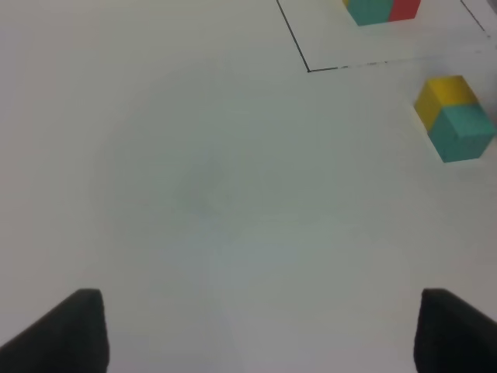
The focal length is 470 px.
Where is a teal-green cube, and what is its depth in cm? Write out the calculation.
Location: (461, 134)
Opposite edges: (458, 105), (466, 160)
Apparent span = sqrt((466 - 458)**2 + (160 - 105)**2) = 56 px
Physical span ~ 5.4 cm
Depth = focal length * physical span / apparent span = 470 * 5.4 / 56 = 45.3 cm
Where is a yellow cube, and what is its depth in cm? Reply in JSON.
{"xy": [444, 91], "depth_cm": 47.0}
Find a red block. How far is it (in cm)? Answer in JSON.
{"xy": [404, 12], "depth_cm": 59.1}
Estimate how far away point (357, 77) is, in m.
0.54
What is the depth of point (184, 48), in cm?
55.2
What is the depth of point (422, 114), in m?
0.49
